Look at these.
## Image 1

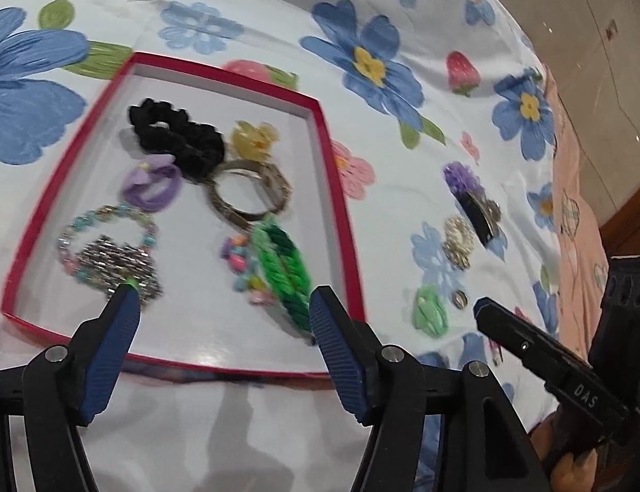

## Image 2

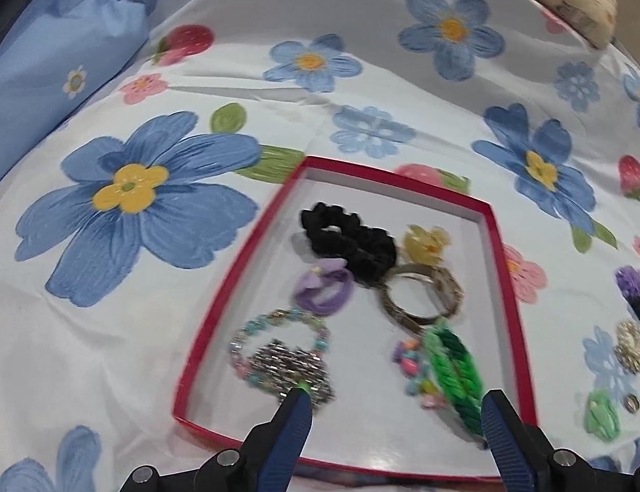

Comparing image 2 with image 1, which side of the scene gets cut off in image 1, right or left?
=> left
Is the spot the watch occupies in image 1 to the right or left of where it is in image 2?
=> left
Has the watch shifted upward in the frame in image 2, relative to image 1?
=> no
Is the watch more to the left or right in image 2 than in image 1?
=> right
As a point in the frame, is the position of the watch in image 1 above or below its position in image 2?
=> above
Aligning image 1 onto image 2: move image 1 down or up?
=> down
